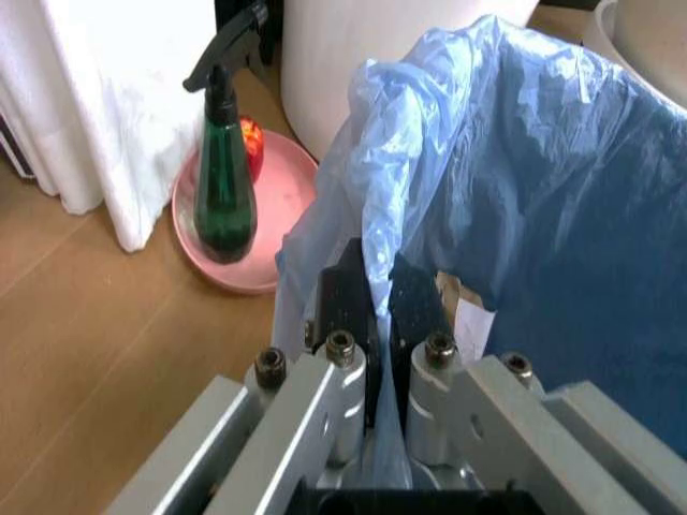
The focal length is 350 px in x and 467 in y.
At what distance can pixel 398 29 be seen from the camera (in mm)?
393

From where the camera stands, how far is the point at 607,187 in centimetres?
19.2

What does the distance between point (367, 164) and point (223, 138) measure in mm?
272

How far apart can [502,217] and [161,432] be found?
1.176ft

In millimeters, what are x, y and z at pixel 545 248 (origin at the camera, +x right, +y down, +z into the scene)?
(134, -6, 226)

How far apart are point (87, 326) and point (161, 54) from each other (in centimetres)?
23.7

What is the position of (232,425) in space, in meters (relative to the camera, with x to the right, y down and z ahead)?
(-0.024, 0.027, 0.075)

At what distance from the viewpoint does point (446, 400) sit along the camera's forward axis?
8.4 cm

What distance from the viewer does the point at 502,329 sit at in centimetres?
26.7

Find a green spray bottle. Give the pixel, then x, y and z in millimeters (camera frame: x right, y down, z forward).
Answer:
(224, 182), at (-127, -64, 379)

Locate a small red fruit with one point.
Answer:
(251,145)

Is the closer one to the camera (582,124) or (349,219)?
(349,219)

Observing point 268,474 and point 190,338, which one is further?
point 190,338

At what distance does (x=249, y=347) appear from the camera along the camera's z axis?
1.377 ft

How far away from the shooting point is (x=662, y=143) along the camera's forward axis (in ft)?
0.561

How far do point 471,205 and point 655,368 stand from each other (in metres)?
0.129

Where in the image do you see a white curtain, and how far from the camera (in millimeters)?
[108,107], 321 millimeters

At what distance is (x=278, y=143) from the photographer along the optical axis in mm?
525

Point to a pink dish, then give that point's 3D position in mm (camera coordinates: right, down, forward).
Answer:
[250, 263], at (-117, 2, 453)

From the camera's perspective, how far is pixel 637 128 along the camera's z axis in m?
0.172

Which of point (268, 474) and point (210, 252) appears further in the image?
point (210, 252)
